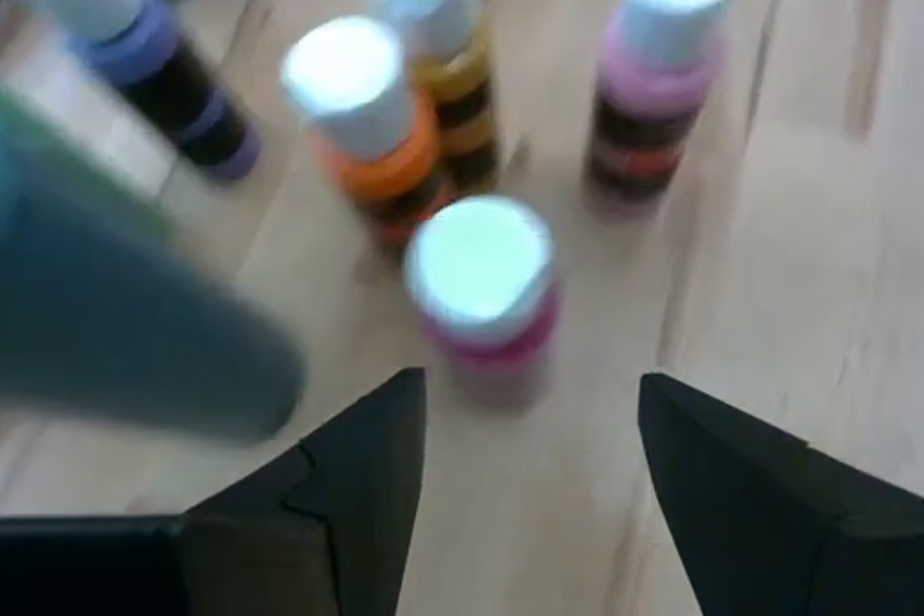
Q1. Moving the orange bottle at (367, 112) toward the purple bottle at (110, 10): is that a move to the left or to the right in this view?
A1. Left

Q2. Should the gripper translate right or left in the image frame to increase separation from the pink paint bottle at (660, 50)?
A2. Left

Q3. relative to the purple bottle at (110, 10), is the orange bottle at (367, 112) down or up in the photo
A3. Down

Q4. In the camera frame, which vertical direction should the end effector take to move toward the pink paint bottle at (660, 50): up or down?
A4. Up

